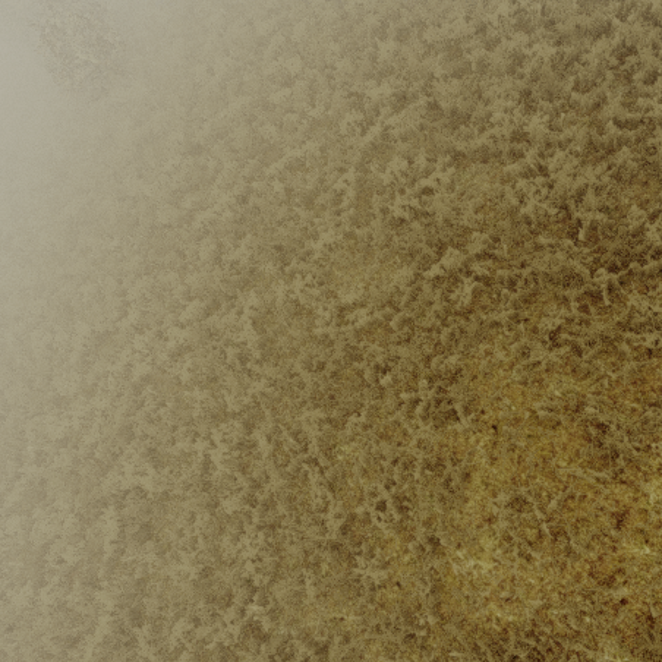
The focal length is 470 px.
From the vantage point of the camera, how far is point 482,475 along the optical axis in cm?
660

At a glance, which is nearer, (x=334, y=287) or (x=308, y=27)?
(x=334, y=287)

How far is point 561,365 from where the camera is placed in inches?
259

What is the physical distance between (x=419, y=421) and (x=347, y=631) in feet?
9.98

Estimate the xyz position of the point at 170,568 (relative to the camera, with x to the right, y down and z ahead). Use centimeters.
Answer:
(-263, 387, 797)

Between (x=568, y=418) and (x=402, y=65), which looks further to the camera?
(x=402, y=65)

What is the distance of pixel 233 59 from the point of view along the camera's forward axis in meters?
13.0

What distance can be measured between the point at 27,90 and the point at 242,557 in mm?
23611

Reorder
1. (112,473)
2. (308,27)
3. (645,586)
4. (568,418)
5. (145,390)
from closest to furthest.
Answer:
(645,586) → (568,418) → (112,473) → (145,390) → (308,27)

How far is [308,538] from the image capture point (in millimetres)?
7408

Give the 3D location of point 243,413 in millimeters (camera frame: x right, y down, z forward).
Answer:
(-1575, 1467, 8596)

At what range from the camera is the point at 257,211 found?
386 inches

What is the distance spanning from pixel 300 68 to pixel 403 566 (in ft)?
35.8

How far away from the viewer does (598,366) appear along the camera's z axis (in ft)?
20.4

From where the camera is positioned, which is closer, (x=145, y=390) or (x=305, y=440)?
(x=305, y=440)

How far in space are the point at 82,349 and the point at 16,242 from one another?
246 inches

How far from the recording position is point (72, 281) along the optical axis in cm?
1340

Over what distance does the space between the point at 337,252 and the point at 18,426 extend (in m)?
8.99

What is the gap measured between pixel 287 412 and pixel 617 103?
7.31 m

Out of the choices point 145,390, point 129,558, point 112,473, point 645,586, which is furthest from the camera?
point 145,390

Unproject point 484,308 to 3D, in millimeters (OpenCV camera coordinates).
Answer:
(2402, -379, 7366)

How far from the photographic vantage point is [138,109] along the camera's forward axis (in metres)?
14.6

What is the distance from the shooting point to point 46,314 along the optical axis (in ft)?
40.0
